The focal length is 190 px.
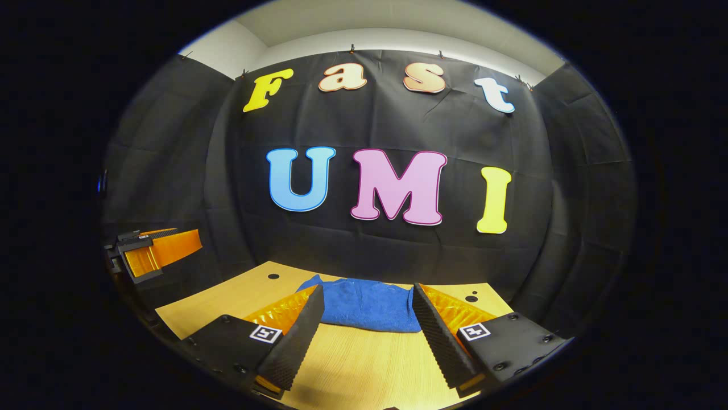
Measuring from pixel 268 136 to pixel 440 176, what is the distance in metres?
0.788

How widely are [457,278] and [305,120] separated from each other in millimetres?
1047

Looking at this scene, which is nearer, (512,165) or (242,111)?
(512,165)

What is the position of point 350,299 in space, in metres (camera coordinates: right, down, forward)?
(-0.051, 0.355, 0.570)

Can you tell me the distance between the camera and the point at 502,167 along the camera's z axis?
59.6 centimetres

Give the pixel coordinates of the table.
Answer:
(353,364)

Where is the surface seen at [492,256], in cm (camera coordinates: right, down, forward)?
(56.7, 23.4, 64.0)

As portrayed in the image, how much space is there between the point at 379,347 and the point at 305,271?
544 millimetres

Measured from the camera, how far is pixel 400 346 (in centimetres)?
33.6

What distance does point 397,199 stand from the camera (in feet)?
2.197

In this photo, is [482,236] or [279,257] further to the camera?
[279,257]

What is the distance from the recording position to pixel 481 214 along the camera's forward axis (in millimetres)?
625

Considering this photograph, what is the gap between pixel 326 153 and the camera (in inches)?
27.05

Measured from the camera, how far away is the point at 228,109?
0.596m

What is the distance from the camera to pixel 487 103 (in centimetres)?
57.6

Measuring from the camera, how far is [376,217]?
699mm

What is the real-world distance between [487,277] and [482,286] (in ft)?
0.176

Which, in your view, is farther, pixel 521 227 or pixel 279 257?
pixel 279 257
